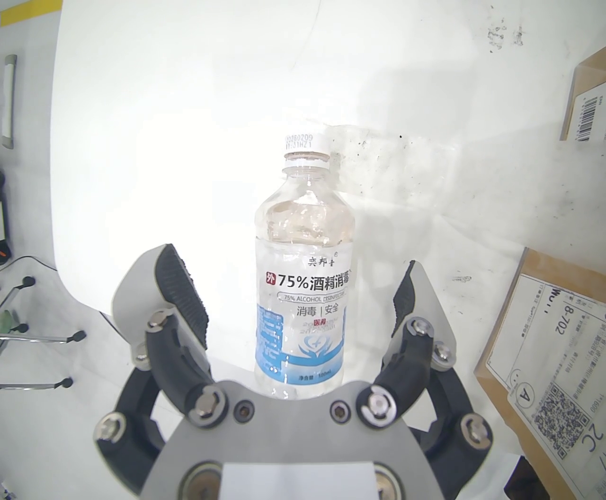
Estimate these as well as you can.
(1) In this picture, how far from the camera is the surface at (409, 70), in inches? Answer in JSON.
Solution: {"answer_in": 5.7}
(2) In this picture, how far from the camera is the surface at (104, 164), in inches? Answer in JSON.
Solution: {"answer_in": 8.7}
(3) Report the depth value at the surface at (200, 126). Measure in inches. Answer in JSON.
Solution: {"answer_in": 7.4}
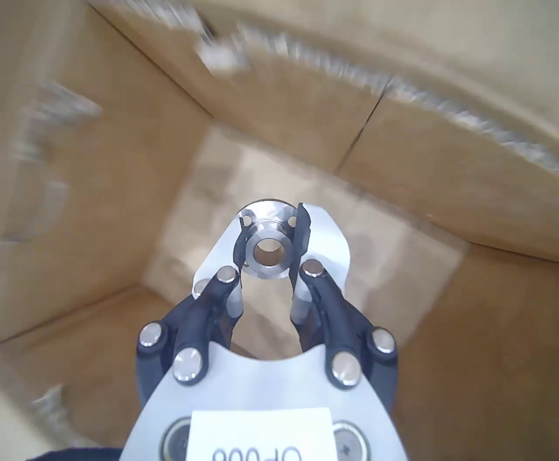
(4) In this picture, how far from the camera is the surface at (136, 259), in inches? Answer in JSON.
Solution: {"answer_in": 9.2}
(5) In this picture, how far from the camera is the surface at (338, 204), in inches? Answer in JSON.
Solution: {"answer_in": 8.1}
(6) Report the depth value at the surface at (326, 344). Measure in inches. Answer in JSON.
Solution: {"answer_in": 2.5}
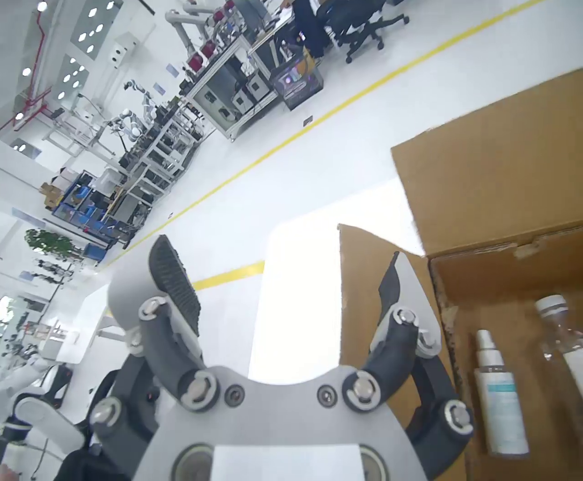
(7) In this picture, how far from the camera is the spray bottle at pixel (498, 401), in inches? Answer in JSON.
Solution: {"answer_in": 9.2}
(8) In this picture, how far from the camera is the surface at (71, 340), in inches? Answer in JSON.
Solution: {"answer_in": 59.7}
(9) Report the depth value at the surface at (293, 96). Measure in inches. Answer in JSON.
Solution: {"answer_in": 95.5}
